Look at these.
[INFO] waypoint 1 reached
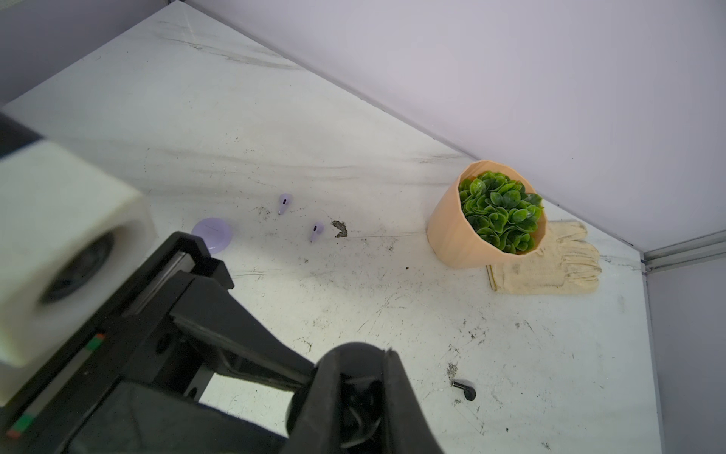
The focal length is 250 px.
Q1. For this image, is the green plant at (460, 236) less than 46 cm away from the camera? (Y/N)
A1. Y

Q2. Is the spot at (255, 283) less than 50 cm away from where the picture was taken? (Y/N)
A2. Y

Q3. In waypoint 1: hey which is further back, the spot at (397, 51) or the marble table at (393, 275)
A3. The spot at (397, 51)

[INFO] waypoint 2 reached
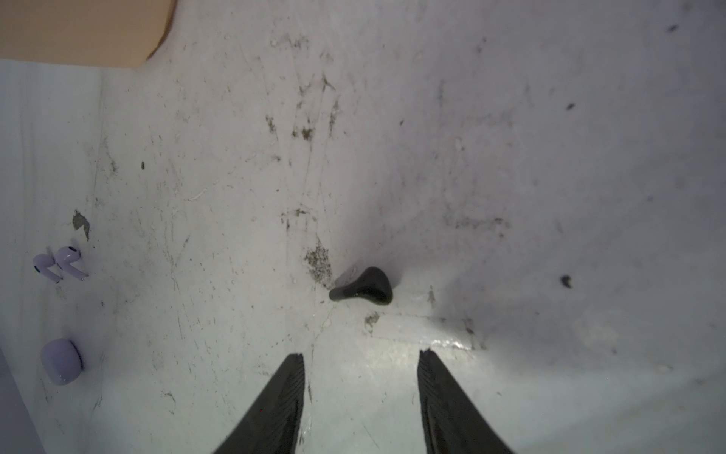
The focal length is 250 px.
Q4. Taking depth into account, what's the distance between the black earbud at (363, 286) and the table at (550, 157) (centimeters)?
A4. 8 cm

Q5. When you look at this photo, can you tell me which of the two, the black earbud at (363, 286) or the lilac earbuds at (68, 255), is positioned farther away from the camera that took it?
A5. The lilac earbuds

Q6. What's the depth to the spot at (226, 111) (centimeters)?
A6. 14 cm

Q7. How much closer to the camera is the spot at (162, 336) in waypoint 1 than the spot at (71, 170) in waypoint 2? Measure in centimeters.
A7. 12 cm

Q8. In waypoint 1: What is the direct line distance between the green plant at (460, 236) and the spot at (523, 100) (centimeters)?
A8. 28 cm

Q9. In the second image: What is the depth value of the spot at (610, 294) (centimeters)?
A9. 8 cm

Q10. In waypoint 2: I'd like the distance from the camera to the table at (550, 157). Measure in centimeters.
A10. 8 cm

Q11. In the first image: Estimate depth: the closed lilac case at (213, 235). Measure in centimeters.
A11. 35 cm

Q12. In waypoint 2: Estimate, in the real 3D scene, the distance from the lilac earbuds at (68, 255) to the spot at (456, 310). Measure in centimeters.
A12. 34 cm

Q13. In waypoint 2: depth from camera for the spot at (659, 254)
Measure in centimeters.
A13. 8 cm

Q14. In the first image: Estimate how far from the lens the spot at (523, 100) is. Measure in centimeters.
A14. 44 cm

